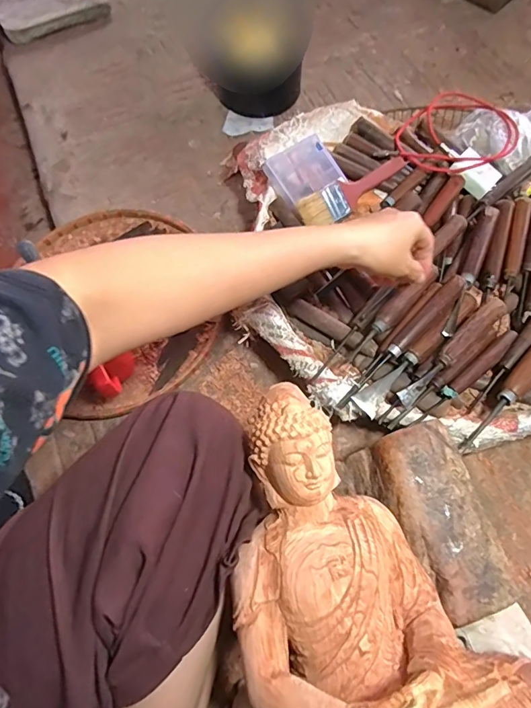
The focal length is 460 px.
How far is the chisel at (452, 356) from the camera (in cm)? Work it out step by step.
Edge pixels: (502, 300), (400, 402)
Physical size ~ 15.5 cm
Size in the image = sqrt((502 - 400)**2 + (402 - 300)**2) = 144 px
Distance from the camera = focal length * physical size / size in the image = 460 * 15.5 / 144 = 49.5 cm
